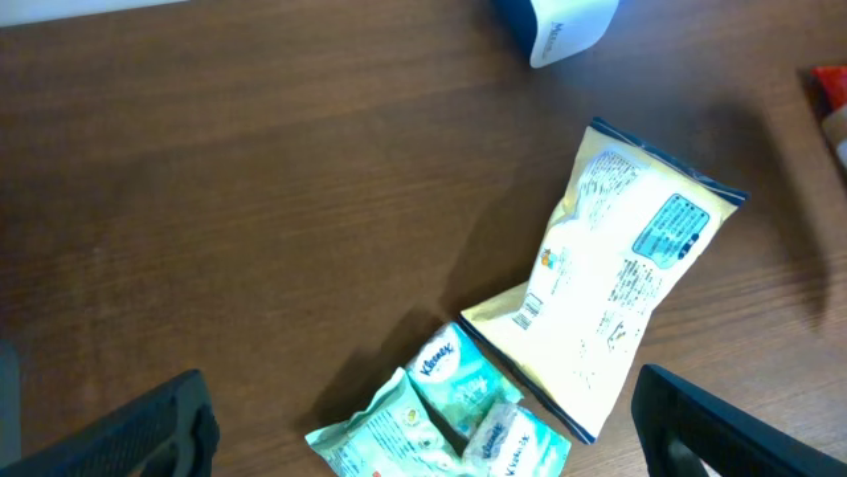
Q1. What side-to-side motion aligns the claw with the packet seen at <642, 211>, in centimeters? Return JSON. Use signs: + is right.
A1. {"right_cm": 16.9}

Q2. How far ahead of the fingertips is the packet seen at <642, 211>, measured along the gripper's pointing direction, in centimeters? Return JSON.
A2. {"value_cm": 23.9}

